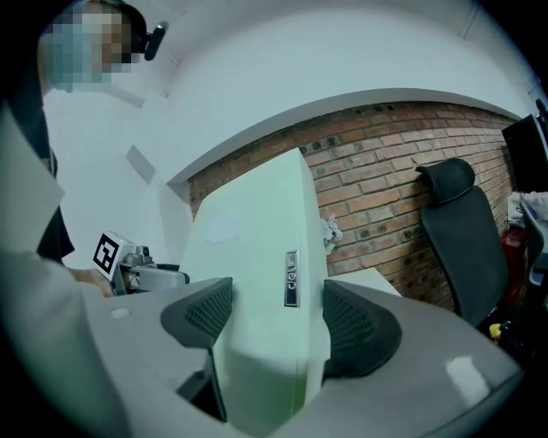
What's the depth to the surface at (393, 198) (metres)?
0.413

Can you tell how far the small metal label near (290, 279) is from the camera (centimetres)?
8.2

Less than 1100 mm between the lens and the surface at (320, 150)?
yes

